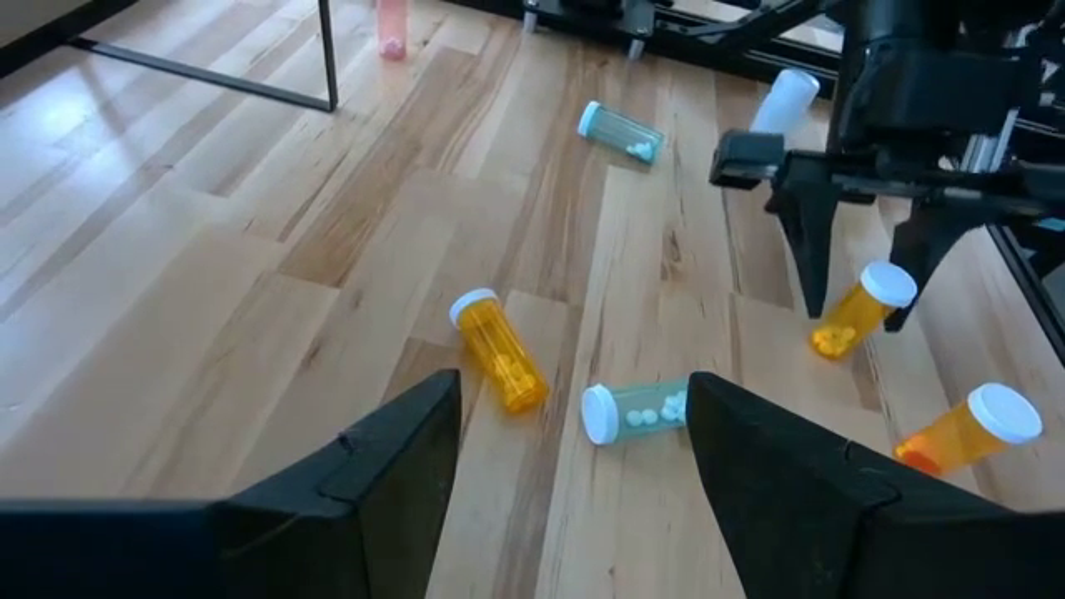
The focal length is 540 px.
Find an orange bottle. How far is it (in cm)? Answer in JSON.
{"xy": [478, 318], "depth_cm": 27.4}
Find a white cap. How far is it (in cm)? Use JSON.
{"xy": [1004, 413], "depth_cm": 23.5}
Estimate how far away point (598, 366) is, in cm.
29.2
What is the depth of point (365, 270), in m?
0.308
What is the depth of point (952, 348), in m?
0.344
